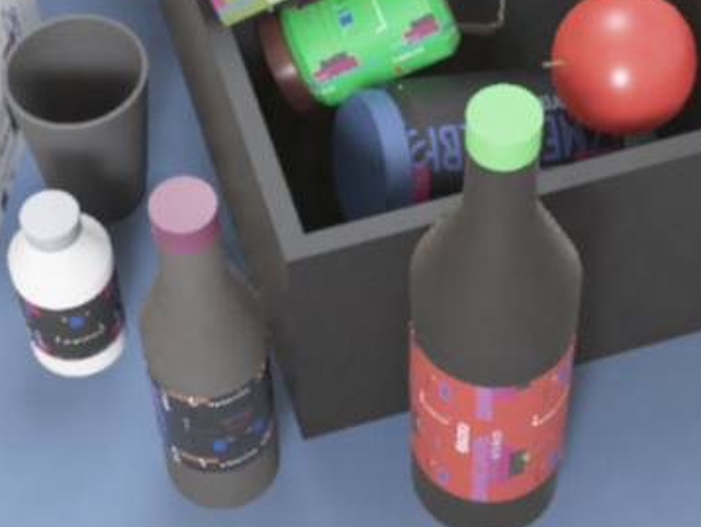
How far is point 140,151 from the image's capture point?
1.119m

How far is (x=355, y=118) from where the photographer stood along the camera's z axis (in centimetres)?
104.2

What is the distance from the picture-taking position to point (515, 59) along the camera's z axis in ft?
3.976

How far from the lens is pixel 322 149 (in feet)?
3.867

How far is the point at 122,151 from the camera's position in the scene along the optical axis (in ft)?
3.603

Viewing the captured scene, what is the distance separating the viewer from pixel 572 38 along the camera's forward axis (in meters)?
1.000
